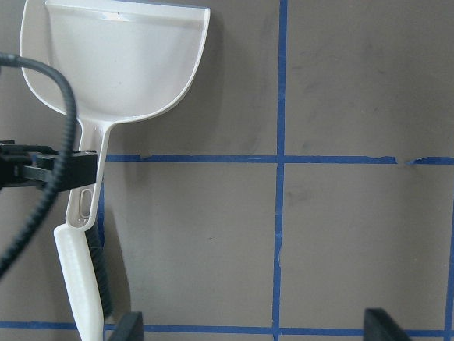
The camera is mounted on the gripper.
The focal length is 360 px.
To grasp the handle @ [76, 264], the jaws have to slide left.
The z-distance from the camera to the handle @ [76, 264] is 45 centimeters.
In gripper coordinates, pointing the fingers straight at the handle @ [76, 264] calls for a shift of 20 centimeters left and 7 centimeters down.
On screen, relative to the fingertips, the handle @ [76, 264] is higher.
